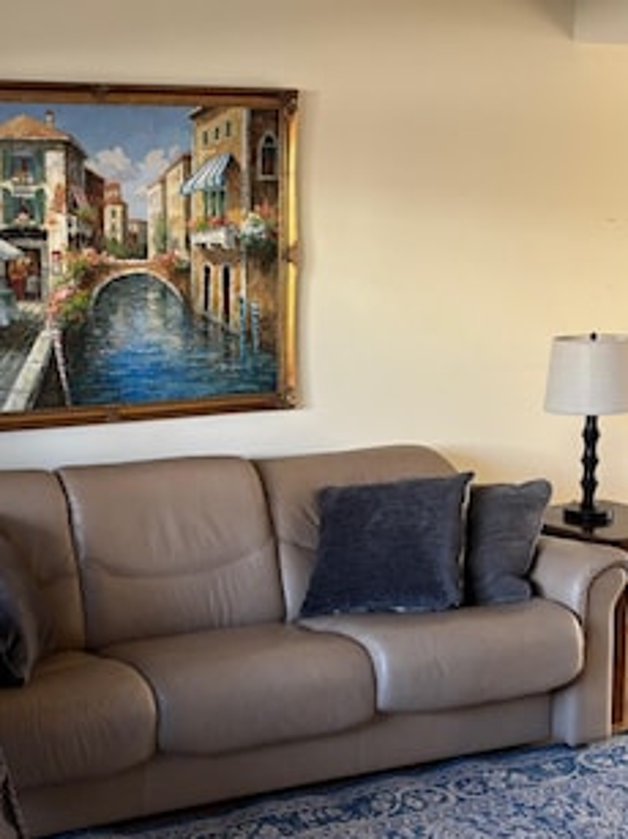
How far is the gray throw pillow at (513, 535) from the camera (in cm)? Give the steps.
Edge pixels: (511, 482), (501, 605)
True size ≈ 35.9 cm
Size in pixels = √((511 − 501)² + (605 − 482)²) = 123 px
Focal length ≈ 1280 px
Distance from the camera = focal length × true size / size in pixels = 1280 × 35.9 / 123 = 373.6 cm
